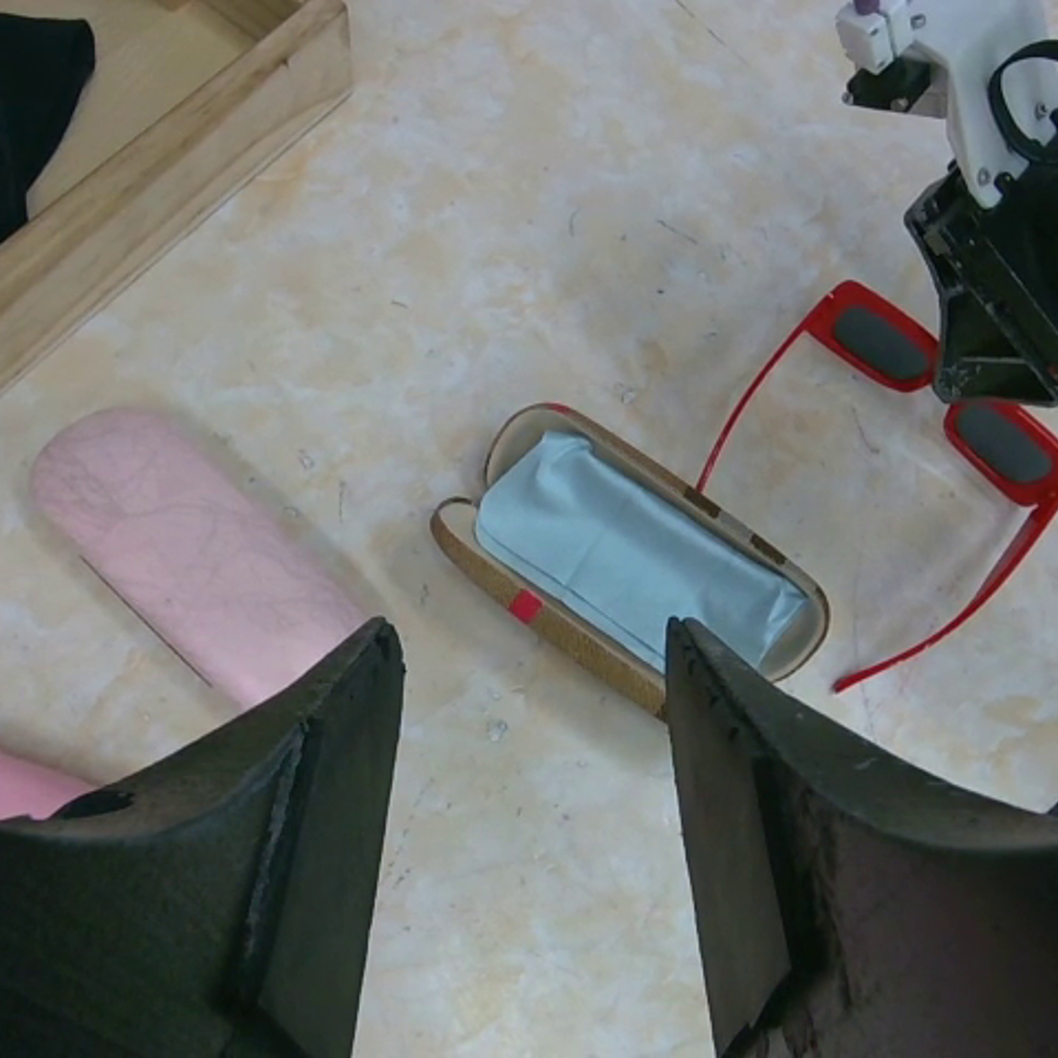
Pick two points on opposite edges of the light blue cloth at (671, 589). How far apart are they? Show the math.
Real size ≈ 13.0 cm
Opposite edges: (507, 474), (763, 654)
Size in pixels = √((763 - 507)² + (654 - 474)²) = 313 px
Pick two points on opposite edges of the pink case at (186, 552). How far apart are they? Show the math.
Real size ≈ 5.9 cm
Opposite edges: (131, 607), (242, 497)
Size in pixels = √((242 - 131)² + (607 - 497)²) = 156 px
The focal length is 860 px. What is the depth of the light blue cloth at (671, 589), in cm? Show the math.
Depth = focal length × real size / size in pixels = 860 × 13.0 / 313 = 35.7 cm
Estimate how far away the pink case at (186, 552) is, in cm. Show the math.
Depth = focal length × real size / size in pixels = 860 × 5.9 / 156 = 32.5 cm
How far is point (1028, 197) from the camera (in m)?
0.301
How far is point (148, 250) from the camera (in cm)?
39.4
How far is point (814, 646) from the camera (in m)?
0.351
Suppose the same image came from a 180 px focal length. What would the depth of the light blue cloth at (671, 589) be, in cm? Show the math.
Depth = focal length × real size / size in pixels = 180 × 13.0 / 313 = 7.5 cm
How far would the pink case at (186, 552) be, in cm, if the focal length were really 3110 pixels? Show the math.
Depth = focal length × real size / size in pixels = 3110 × 5.9 / 156 = 117.6 cm
